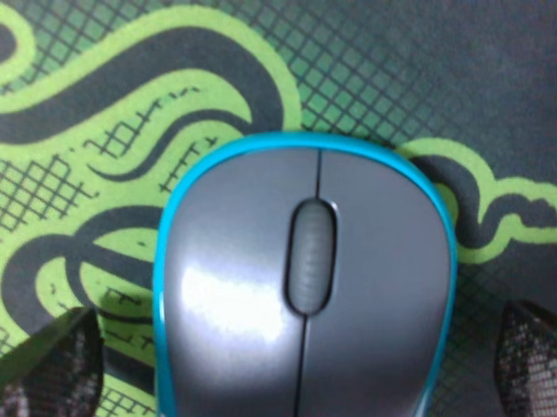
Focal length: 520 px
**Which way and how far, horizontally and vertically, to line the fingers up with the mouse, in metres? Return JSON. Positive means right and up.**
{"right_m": 0.000, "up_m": 0.027}

